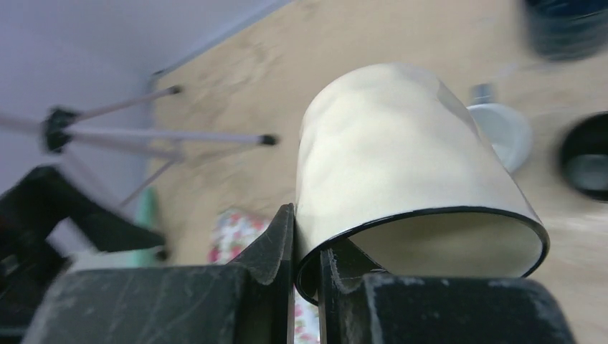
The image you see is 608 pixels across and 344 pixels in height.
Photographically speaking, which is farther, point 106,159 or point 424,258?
point 106,159

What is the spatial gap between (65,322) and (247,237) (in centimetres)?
51.1

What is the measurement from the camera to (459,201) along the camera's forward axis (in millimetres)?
87

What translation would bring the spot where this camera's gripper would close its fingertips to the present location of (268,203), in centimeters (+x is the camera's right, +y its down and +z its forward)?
(-6.6, 1.8, 36.7)

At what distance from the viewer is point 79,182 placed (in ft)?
2.328

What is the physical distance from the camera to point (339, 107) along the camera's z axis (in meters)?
0.128

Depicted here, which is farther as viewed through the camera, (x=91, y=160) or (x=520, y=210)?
(x=91, y=160)

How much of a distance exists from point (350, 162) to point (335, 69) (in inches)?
15.75

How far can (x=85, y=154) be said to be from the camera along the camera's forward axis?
0.722 m

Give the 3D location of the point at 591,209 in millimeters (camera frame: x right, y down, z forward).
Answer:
(258, 31, 281)

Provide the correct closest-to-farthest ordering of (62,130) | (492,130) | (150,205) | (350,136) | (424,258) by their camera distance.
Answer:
(350,136)
(424,258)
(492,130)
(62,130)
(150,205)

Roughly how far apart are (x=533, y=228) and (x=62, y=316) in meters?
0.113

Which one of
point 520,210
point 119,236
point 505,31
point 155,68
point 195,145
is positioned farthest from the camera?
point 155,68

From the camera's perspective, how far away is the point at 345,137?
11.5 centimetres

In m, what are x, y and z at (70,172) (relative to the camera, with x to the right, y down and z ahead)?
(-0.541, -0.009, 0.696)

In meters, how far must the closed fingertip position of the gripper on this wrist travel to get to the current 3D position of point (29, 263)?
0.259

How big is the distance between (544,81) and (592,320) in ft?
0.752

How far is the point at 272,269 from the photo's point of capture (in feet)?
0.251

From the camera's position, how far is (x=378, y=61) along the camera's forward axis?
43.3 cm

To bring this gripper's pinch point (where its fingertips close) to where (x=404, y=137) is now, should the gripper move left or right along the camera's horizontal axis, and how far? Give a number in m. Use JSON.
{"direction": "right", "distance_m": 0.034}

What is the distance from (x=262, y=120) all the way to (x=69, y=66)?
1.570ft

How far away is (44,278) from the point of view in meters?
0.266

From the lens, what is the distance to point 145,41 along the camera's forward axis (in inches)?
28.79

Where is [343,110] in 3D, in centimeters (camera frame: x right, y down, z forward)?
(1.4, -2.7, 12.6)

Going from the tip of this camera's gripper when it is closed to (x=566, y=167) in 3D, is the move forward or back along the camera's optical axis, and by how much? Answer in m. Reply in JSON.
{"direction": "forward", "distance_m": 0.104}

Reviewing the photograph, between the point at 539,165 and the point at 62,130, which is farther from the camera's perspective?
the point at 62,130

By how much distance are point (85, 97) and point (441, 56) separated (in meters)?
0.742
